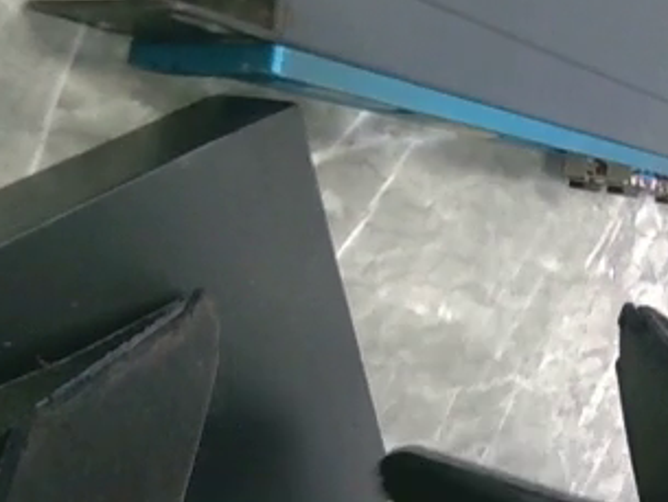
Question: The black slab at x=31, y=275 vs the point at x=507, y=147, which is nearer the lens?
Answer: black slab at x=31, y=275

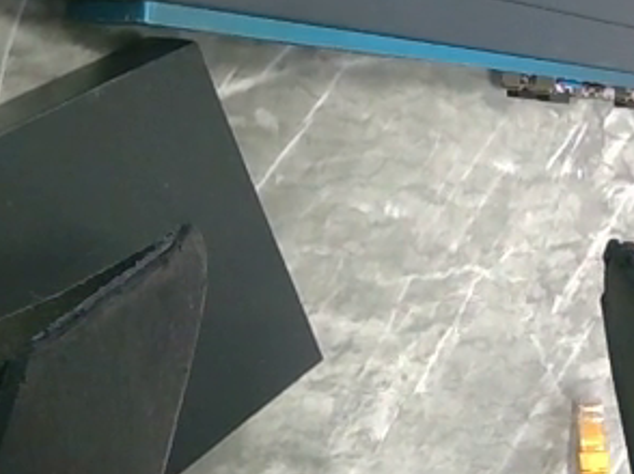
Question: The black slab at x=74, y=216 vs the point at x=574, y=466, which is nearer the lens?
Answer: black slab at x=74, y=216

